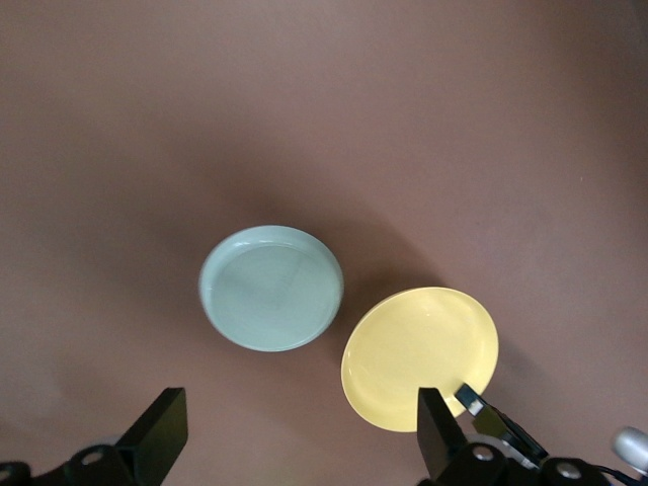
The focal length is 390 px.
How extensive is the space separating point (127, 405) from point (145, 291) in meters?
0.195

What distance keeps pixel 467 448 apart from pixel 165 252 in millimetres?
431

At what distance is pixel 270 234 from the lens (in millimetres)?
463

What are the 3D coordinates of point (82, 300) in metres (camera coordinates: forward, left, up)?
(0.481, 0.302, -0.065)

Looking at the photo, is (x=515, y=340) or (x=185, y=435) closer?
(x=185, y=435)

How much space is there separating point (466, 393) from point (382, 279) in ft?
0.624

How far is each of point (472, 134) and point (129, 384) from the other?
21.85 inches

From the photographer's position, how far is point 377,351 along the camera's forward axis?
0.523m

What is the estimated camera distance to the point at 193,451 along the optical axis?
61.0 centimetres

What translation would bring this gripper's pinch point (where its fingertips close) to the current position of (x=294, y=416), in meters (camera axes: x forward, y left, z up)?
(0.442, 0.041, -0.200)

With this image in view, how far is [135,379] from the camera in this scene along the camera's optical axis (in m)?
0.540

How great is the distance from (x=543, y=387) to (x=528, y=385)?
0.029 m

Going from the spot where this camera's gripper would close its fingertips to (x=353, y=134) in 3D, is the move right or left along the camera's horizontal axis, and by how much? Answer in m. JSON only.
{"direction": "right", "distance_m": 0.040}

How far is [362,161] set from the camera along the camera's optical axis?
0.449 meters

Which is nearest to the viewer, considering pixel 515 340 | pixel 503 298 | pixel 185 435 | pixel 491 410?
pixel 185 435

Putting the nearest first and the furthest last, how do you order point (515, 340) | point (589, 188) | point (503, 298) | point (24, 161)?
point (24, 161) < point (589, 188) < point (503, 298) < point (515, 340)

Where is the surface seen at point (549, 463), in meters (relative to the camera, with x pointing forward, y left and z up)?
(0.099, -0.057, -0.055)

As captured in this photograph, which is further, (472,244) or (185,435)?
(472,244)

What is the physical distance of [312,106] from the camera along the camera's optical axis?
0.418 metres

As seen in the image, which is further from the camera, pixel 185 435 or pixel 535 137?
pixel 535 137

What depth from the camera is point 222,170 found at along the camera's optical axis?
0.435 metres

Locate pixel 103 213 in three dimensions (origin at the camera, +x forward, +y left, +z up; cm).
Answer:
(43.9, 25.1, 3.9)

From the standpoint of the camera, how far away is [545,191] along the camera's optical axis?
492 mm

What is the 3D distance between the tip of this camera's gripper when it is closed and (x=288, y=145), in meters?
0.321

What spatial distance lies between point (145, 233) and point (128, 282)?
72mm

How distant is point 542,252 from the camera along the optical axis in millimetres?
531

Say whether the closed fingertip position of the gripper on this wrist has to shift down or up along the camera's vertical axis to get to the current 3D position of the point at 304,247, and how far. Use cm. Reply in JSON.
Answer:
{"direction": "up", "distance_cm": 6.2}
